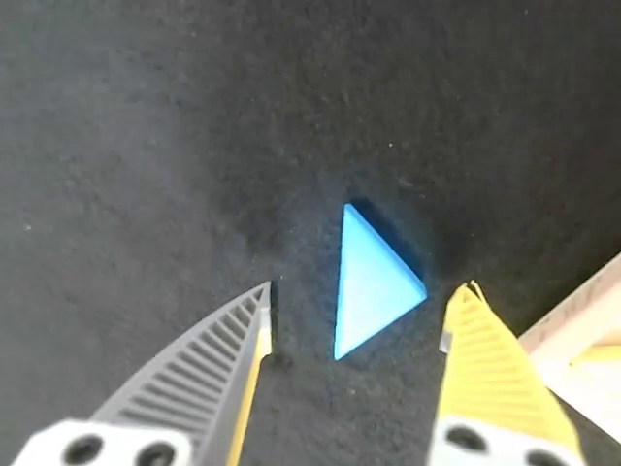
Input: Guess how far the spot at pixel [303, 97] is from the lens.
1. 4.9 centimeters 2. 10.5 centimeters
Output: 2
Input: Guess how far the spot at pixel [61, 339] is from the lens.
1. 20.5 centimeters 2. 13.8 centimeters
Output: 2
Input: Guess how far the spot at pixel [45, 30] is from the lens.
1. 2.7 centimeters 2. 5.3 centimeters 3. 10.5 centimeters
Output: 3
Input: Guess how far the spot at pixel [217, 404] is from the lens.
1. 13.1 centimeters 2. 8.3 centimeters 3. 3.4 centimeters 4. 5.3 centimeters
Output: 2
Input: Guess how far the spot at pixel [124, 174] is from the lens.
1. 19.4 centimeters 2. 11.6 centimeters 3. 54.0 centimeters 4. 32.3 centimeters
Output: 2
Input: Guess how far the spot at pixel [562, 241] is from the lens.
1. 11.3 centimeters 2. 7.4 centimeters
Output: 1
